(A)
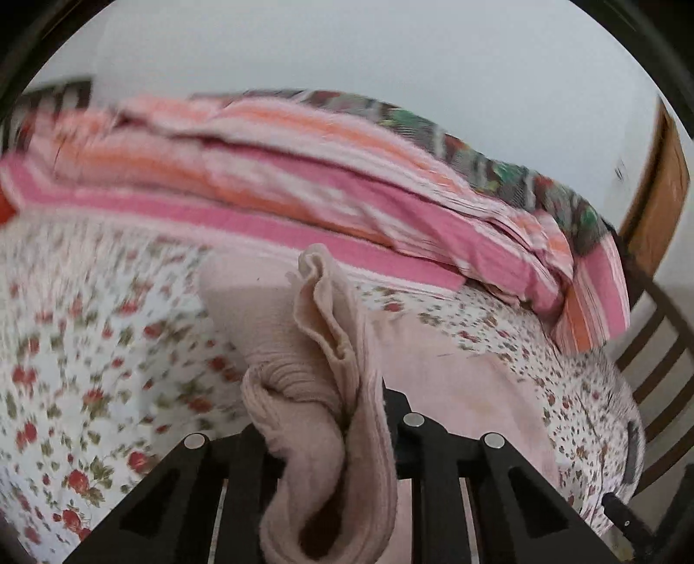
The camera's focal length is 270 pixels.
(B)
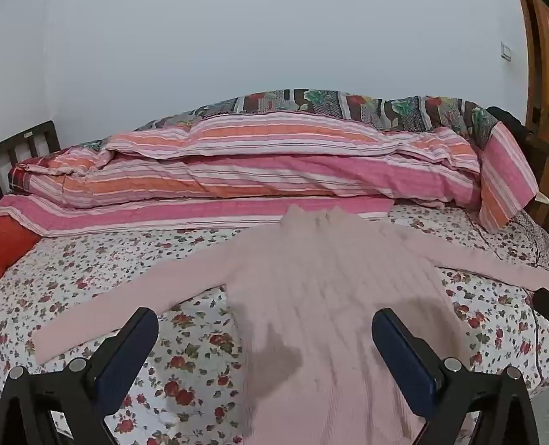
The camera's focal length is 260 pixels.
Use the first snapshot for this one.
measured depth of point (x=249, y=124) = 329 millimetres.
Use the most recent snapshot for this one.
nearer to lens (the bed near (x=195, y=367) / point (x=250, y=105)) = The bed near (x=195, y=367).
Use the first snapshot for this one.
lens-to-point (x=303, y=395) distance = 85 millimetres.
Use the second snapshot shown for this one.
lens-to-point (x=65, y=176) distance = 587 millimetres.
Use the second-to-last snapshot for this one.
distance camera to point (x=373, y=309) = 351 millimetres.
